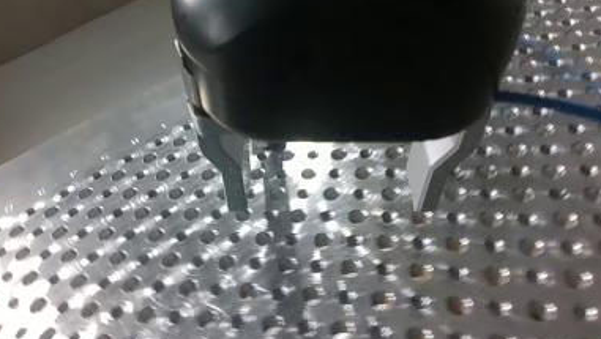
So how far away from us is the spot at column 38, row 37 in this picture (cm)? about 201.9 centimeters
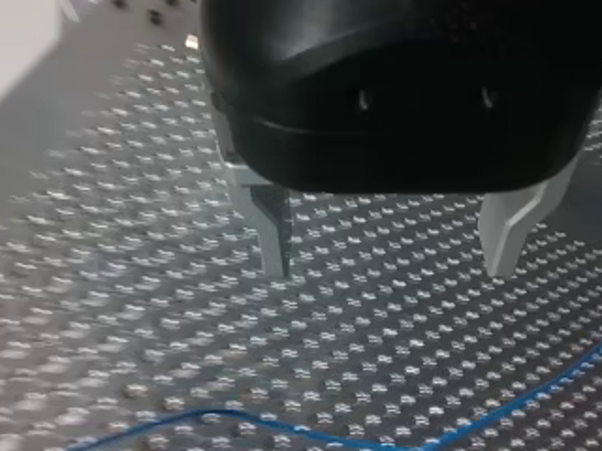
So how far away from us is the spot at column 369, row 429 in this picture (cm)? about 32.0 centimeters
